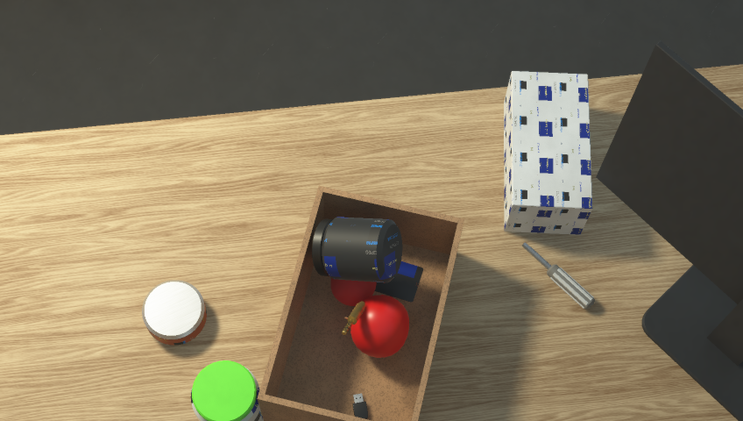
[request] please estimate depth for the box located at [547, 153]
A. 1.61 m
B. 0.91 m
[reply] A
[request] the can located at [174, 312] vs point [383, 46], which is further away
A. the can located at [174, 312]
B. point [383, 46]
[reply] B
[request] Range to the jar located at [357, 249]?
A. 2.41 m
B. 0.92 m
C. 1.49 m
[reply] C
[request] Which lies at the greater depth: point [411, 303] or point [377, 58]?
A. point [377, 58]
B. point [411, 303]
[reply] A
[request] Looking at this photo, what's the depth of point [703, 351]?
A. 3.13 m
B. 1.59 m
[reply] B
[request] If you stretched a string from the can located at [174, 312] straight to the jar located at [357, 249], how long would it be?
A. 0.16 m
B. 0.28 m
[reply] B
